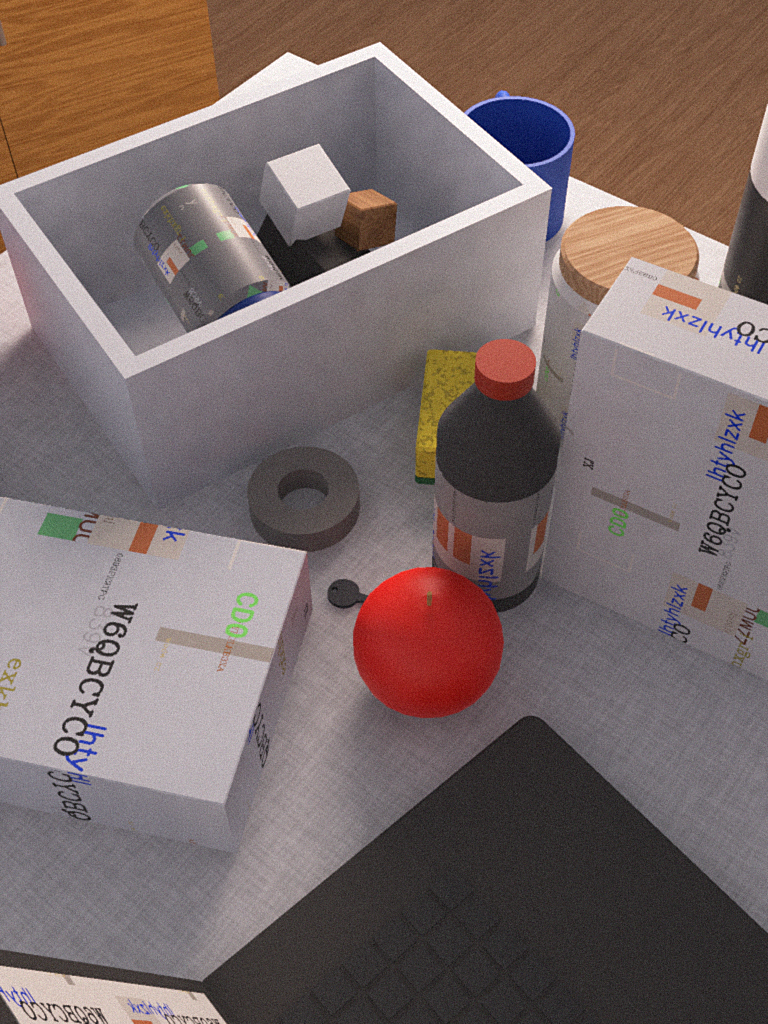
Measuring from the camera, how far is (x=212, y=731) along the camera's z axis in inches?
24.33

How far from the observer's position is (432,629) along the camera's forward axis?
637mm

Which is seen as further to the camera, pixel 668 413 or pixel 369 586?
pixel 369 586

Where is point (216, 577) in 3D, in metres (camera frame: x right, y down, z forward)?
(-0.092, 0.036, 0.675)

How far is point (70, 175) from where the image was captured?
2.626ft

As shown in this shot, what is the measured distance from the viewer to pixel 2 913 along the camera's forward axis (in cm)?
62.4

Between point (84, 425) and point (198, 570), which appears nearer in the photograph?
point (198, 570)

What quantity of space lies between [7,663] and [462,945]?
0.895 ft

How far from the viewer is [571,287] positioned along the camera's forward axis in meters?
0.718

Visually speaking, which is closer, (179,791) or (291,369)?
(179,791)

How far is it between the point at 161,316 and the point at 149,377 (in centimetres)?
20.1

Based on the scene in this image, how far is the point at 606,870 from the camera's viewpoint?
0.622 meters

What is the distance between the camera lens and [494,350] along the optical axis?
0.613m

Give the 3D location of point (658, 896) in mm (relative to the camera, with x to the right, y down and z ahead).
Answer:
(137, 192, 614)

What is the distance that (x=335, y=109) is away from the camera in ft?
2.915

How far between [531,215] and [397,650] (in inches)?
12.43

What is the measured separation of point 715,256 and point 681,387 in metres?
0.388
